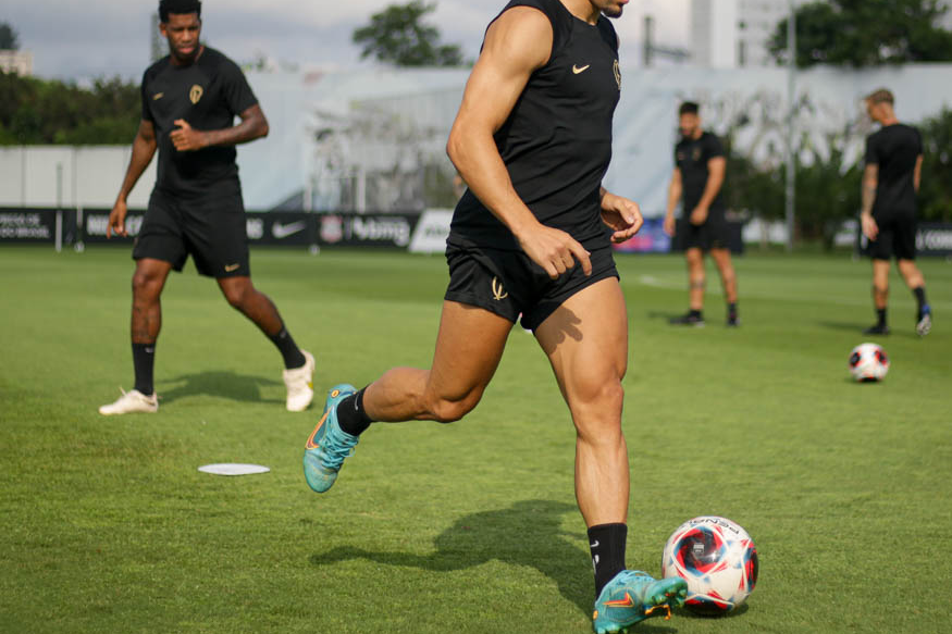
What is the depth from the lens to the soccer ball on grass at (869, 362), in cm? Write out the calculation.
Edge pixels: (848, 362), (889, 362)
True size across the line of sight ≈ 30.8 cm
Size in the image = 889 − 848 = 41 px
Focal length ≈ 1230 px
Depth = focal length × true size / size in the image = 1230 × 30.8 / 41 = 924.0 cm
